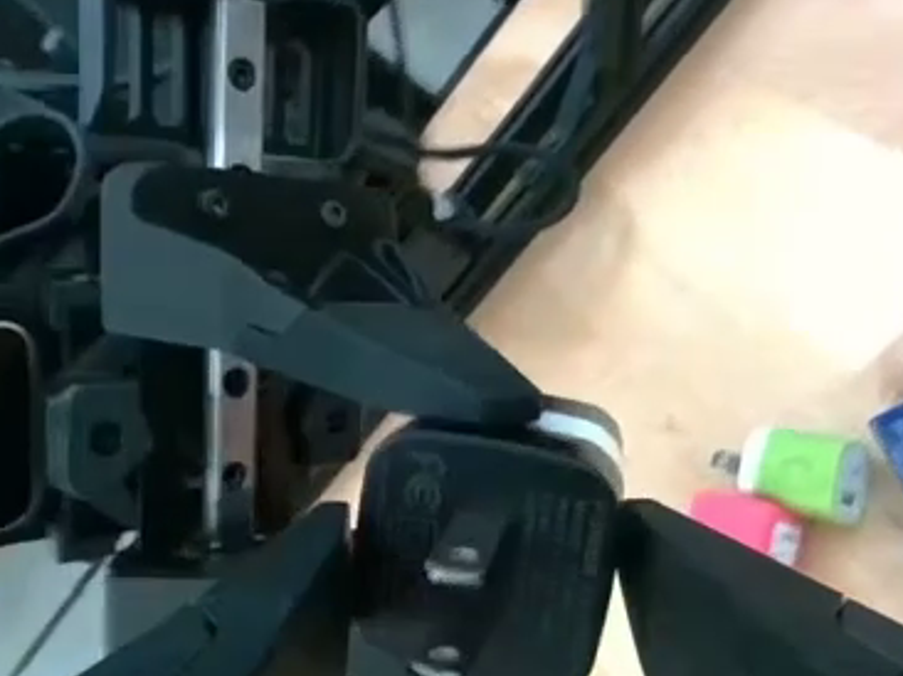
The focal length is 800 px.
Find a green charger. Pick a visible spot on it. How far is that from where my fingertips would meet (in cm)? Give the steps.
Where the fingertips would meet: at (480, 527), depth ≈ 11.0 cm
Green charger: at (798, 467), depth ≈ 27.7 cm
Ahead = object depth − fingertip depth = 27.7 − 11.0 = 16.7 cm
Right of the fingertips ≈ 12.7 cm
Down from the fingertips ≈ 0.9 cm
Distance = √(ahead² + right² + down²) = √(16.7² + 12.7² + 0.9²) = 21.0 cm
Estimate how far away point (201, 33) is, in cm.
15.8
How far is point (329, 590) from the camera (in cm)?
8.8
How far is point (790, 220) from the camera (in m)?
0.348
